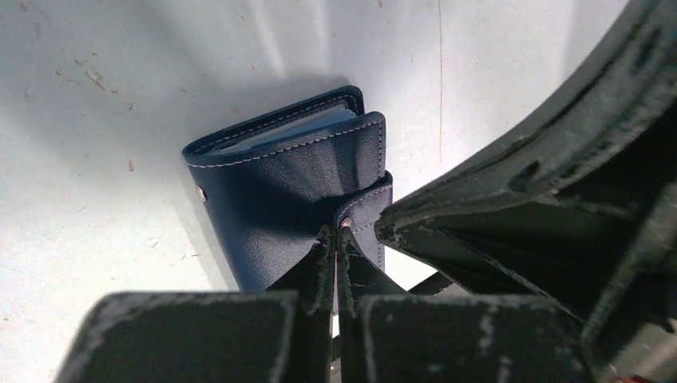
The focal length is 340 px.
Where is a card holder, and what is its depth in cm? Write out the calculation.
Position in the image: (285, 181)
Opposite edges: (215, 229), (384, 170)
Size in pixels = sqrt((384 - 215)^2 + (229 - 170)^2) = 179 px
Physical size: about 7.4 cm
Distance = focal length * physical size / size in pixels = 340 * 7.4 / 179 = 14.1 cm
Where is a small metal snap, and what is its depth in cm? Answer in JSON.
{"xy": [198, 189], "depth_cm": 12.6}
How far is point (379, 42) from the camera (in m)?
0.14
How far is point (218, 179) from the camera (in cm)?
11.8
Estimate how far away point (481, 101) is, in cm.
18.5
